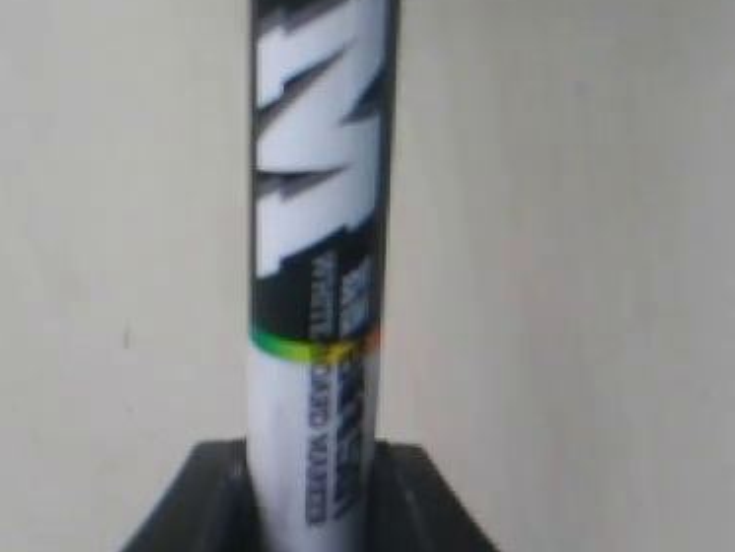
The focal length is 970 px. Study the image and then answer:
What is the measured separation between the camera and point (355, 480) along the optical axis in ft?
0.34

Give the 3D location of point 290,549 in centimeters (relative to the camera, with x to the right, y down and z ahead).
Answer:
(-0.8, 2.9, 10.3)

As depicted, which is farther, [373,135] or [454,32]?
[454,32]

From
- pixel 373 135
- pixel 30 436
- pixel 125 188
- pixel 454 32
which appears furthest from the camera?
pixel 30 436

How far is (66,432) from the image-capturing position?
0.20m

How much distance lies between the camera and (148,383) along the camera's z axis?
191mm

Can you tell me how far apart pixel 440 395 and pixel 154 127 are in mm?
69

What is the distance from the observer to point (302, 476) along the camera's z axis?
10.0 centimetres

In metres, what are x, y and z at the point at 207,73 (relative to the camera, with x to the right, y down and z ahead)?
(-0.026, -0.033, 0.158)

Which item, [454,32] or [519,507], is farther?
[519,507]

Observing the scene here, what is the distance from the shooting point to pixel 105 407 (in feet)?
0.64

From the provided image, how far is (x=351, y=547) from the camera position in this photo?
0.11 meters

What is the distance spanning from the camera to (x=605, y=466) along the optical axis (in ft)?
0.58

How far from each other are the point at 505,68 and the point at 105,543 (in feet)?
0.45

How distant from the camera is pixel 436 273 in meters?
0.17

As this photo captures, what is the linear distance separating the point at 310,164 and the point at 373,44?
0.039ft

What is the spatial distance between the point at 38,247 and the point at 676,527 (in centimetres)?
12.8

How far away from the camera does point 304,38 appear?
8.3 cm

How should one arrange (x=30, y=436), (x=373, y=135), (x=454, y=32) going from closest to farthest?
(x=373, y=135)
(x=454, y=32)
(x=30, y=436)

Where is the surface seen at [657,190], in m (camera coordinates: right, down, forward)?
(0.044, -0.013, 0.151)

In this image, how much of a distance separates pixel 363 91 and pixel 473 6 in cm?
6.5

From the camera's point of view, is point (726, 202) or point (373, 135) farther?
point (726, 202)

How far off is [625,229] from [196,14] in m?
0.08
